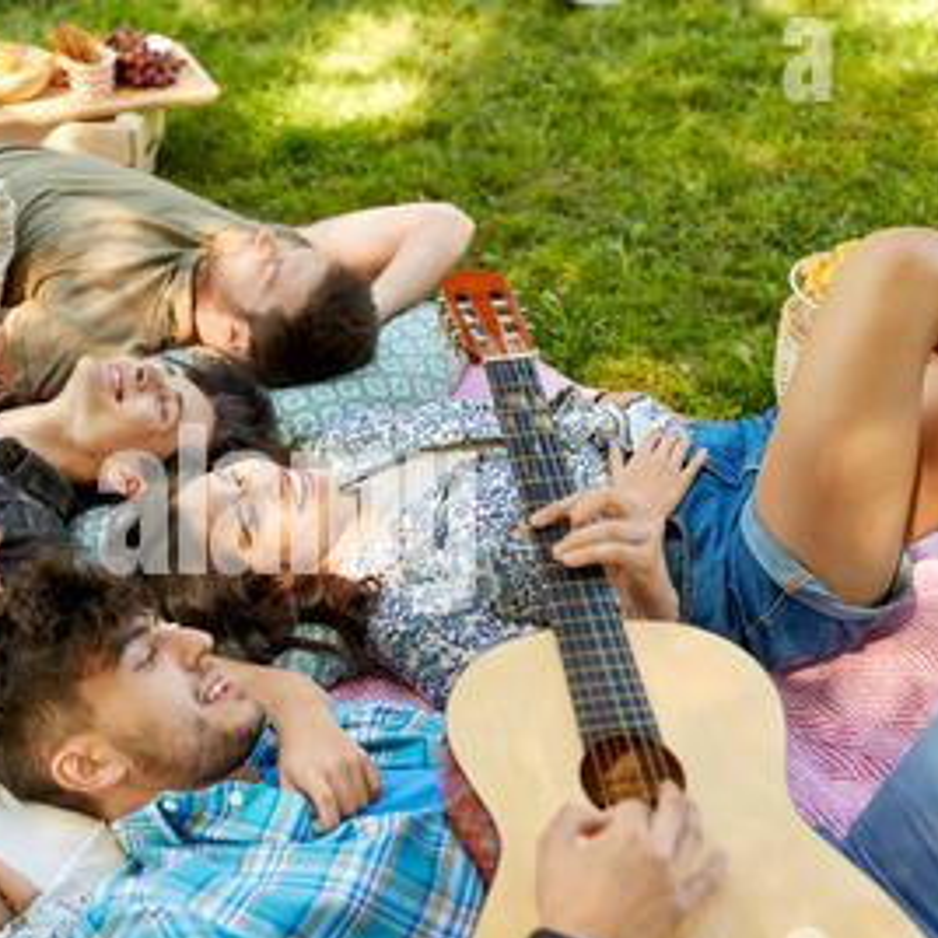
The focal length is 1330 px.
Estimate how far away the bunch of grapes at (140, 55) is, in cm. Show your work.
Opposite edges: (114, 62), (185, 63)
True size: about 25.5 cm
Size in the image = sqrt((185 - 114)^2 + (63 - 62)^2) = 71 px
Distance from the camera = focal length * true size / size in the image = 1330 * 25.5 / 71 = 477.7 cm
